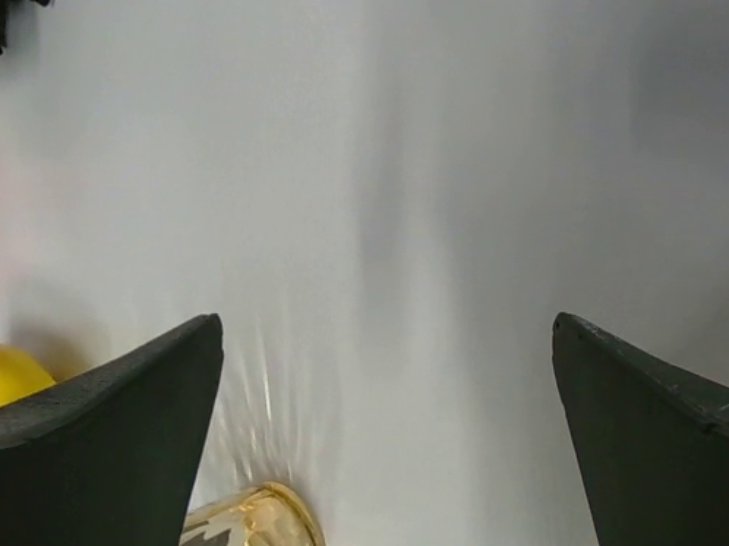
Find which of the point at 425,248 and the point at 199,341 lies farther from the camera.
The point at 425,248
Compare the depth of the point at 44,429 and the point at 275,13; which is closer to the camera?
The point at 44,429
What's the distance to the point at 43,485 from the camera position?
7.6 cm
What's the z-distance of the point at 73,139 from the camera?
37.9 cm
How much distance separates the camera from the point at 476,499?
23.7 cm
Please determine how far apart the point at 476,499 and the point at 43,485 are.
19.5 cm
If I drew a straight line from the point at 73,139 to the point at 199,341, how long would it be?
30.7 cm
